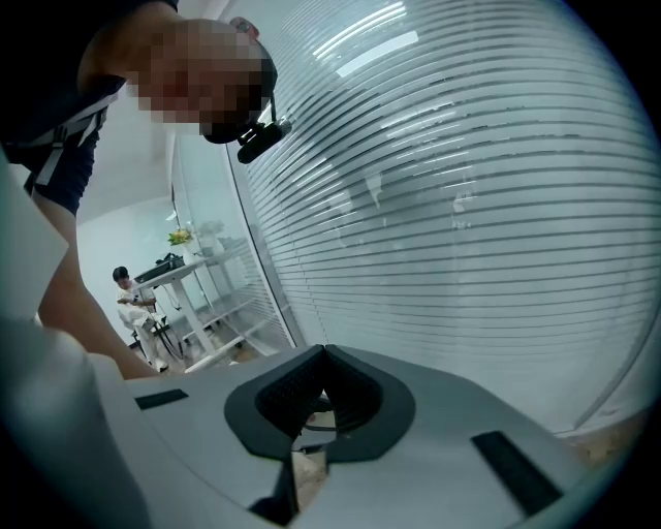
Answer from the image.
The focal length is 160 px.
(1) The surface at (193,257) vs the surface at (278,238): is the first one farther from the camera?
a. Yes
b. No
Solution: a.
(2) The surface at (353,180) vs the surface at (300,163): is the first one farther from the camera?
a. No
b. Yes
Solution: a.
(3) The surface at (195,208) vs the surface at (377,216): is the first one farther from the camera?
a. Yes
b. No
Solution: a.
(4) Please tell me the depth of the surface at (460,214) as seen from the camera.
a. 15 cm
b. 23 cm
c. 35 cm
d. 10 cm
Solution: a.
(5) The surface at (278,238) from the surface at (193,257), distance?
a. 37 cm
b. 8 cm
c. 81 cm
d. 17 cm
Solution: c.
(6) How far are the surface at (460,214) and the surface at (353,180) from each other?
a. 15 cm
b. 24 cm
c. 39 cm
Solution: a.
